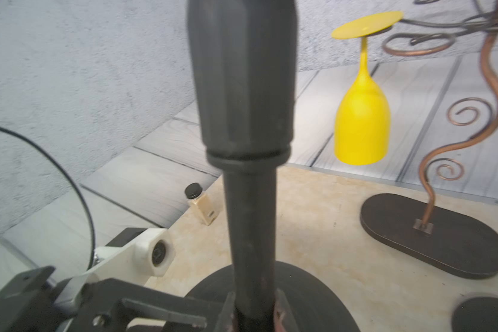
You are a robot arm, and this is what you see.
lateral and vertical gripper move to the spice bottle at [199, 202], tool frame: Left: 0.144 m, then down: 0.176 m.
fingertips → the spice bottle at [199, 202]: 0.422 m.
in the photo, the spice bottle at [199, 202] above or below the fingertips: Above.
